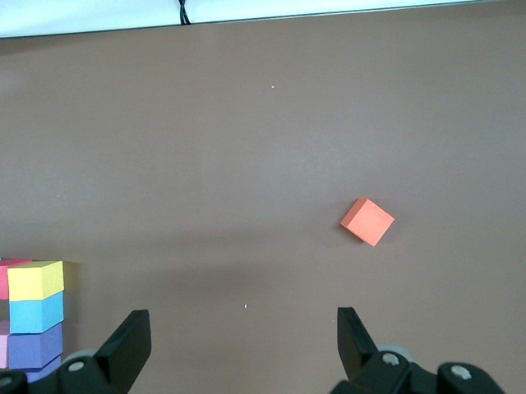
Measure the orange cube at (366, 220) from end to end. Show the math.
Actual span ≈ 7.1 cm
Opposite edges: (351, 209), (384, 233)
Span in the image = √((384 − 351)² + (233 − 209)²) = 41 px
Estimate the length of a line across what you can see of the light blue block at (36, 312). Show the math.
Actual span ≈ 6.1 cm
Opposite edges: (34, 300), (40, 332)
Span in the image = √((40 − 34)² + (332 − 300)²) = 33 px
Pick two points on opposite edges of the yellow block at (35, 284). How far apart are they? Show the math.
Actual span ≈ 6.8 cm
Opposite edges: (34, 262), (37, 299)
Span in the image = √((37 − 34)² + (299 − 262)²) = 37 px
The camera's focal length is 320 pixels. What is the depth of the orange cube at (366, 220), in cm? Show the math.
Depth = focal length × actual span / span in the image = 320 × 7.1 / 41 = 55.4 cm
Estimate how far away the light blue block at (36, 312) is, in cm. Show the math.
Depth = focal length × actual span / span in the image = 320 × 6.1 / 33 = 59.2 cm
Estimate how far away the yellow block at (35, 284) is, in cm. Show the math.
Depth = focal length × actual span / span in the image = 320 × 6.8 / 37 = 58.8 cm
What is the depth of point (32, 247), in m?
0.635
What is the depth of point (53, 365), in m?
0.612
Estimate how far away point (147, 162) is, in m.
0.625
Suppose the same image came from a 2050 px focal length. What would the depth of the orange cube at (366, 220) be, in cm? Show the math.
Depth = focal length × actual span / span in the image = 2050 × 7.1 / 41 = 355.0 cm
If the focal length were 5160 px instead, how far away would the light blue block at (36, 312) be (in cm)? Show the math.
Depth = focal length × actual span / span in the image = 5160 × 6.1 / 33 = 953.8 cm
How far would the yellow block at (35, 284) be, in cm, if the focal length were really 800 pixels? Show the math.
Depth = focal length × actual span / span in the image = 800 × 6.8 / 37 = 147.0 cm
